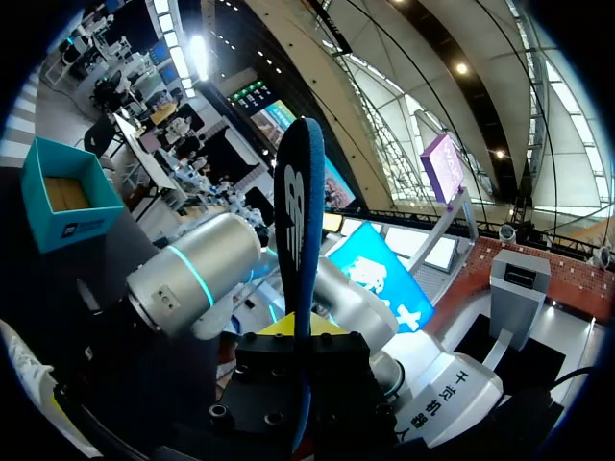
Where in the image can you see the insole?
[299,221]

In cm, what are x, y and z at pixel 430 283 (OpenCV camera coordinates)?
(167.9, 65.5, 232.7)

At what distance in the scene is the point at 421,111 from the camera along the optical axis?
3.981 metres

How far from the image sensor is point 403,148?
5.063 m

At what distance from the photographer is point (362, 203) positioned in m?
6.631

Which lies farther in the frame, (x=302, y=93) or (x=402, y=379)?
(x=302, y=93)

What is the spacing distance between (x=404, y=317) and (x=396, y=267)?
0.417m

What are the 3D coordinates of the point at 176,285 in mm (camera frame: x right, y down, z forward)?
(-137, 53, 179)

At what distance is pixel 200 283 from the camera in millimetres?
200

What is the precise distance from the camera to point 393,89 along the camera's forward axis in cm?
416.3

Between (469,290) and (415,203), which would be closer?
(469,290)

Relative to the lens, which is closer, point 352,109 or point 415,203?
point 415,203

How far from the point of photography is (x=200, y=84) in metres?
5.166

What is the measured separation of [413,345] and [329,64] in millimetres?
6803

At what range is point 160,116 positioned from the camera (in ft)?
9.545

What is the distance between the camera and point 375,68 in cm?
400.1

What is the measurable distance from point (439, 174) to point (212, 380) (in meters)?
2.318

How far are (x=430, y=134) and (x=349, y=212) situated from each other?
3.641 meters
